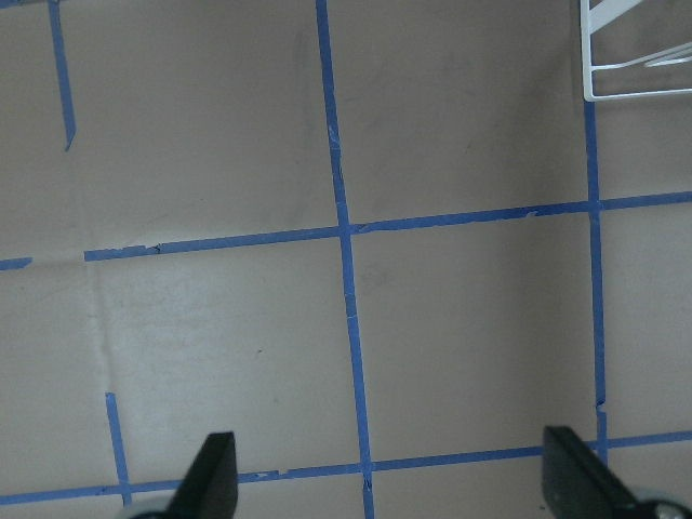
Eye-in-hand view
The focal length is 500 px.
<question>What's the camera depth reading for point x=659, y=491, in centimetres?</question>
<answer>I'd estimate 51.0 cm.</answer>
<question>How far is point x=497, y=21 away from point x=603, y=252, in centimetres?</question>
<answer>Just about 23.7 cm.</answer>
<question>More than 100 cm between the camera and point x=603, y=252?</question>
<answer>no</answer>
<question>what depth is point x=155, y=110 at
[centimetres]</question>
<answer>Roughly 46.4 cm.</answer>
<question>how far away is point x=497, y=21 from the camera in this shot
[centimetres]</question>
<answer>Its depth is about 45.5 cm.</answer>
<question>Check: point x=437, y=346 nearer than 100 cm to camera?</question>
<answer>yes</answer>
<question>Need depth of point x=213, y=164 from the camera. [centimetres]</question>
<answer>47.0 cm.</answer>
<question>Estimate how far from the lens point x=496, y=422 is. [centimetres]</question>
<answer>Around 50.1 cm.</answer>
